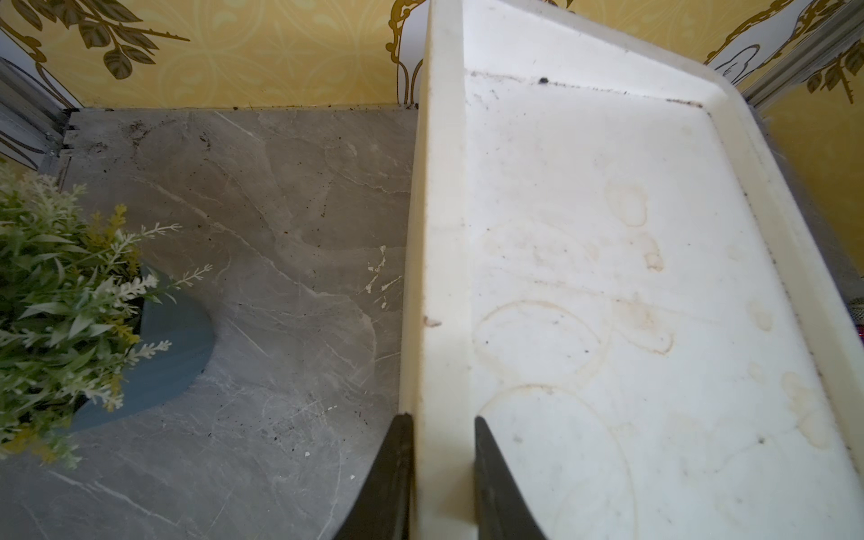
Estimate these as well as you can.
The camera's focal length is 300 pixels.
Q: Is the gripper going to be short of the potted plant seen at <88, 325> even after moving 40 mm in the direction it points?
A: yep
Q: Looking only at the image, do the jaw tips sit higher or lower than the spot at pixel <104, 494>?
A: higher
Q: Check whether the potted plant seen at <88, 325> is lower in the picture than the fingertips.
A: nope
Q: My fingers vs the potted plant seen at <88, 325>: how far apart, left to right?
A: 197 mm to the left
